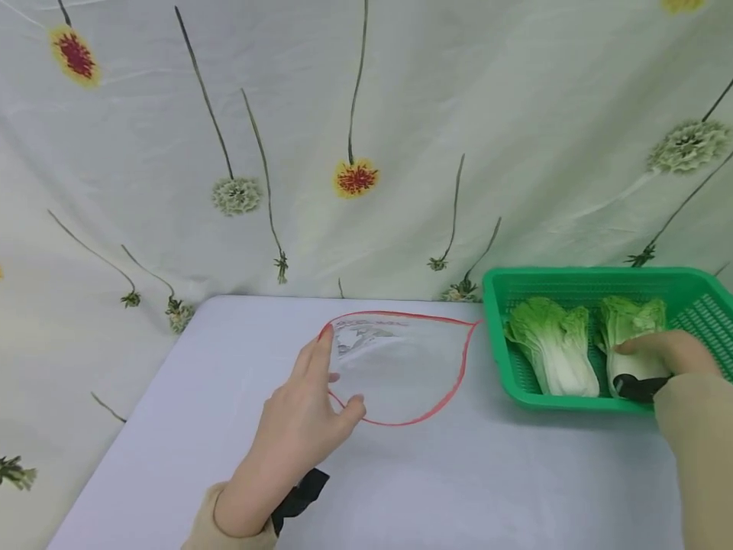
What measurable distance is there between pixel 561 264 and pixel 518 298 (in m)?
0.09

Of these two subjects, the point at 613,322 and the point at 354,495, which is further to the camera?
the point at 613,322

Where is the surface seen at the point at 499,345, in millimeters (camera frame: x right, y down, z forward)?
(189, 110, 525)

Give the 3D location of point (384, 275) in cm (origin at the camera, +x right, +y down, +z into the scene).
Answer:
(3.4, 0.0, 67.9)

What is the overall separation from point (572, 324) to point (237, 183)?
1.820 ft

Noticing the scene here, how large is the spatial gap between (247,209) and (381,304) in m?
0.34

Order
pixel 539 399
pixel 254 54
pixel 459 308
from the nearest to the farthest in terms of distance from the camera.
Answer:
pixel 254 54 < pixel 539 399 < pixel 459 308

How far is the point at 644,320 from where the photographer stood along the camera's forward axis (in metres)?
0.54

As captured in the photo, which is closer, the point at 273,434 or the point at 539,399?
the point at 273,434

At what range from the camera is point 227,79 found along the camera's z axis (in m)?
0.42

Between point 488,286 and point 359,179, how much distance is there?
0.28 meters

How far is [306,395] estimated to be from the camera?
31.9 cm

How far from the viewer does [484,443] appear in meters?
0.51

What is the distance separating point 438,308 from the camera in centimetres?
72.9

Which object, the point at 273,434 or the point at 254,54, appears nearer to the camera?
the point at 273,434

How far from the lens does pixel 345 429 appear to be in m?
0.32

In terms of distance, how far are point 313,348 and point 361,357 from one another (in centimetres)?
28.3

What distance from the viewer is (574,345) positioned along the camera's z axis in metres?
0.54

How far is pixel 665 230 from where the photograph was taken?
1.771ft

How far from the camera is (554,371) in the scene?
0.51 m

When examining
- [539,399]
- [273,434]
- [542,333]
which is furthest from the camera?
[542,333]

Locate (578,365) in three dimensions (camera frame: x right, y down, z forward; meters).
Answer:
(0.292, 0.139, 0.512)

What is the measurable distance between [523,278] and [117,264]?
0.69m
